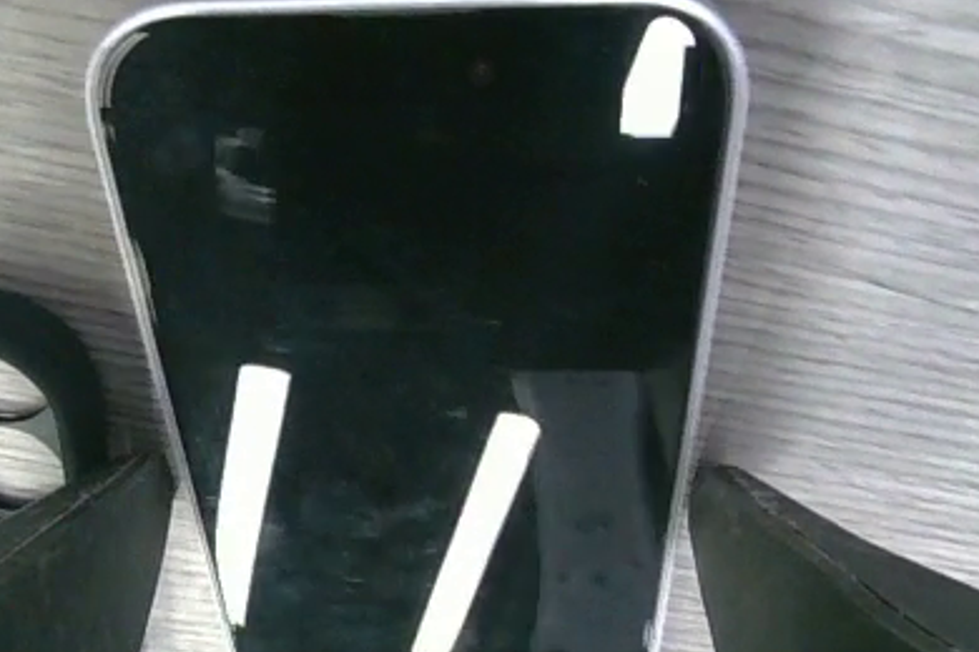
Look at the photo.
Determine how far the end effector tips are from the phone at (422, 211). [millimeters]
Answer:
49 millimeters
